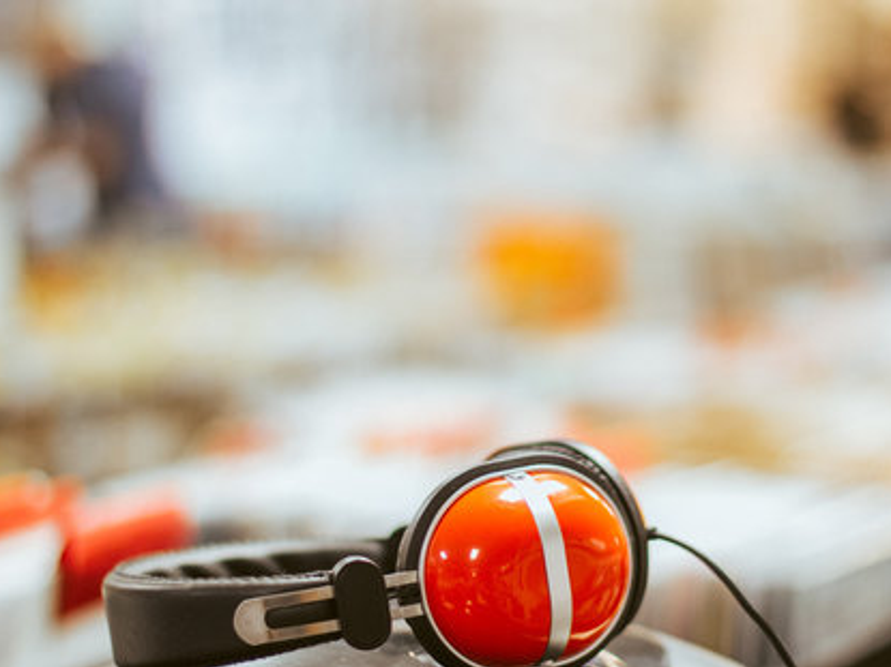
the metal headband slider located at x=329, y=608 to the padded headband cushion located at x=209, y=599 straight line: 0.039 m
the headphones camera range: 0.590 m
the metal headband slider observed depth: 0.579 m
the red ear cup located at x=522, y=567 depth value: 0.582 m
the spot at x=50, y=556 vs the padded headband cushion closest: the padded headband cushion
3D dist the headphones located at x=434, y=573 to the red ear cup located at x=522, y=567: 0.030 m
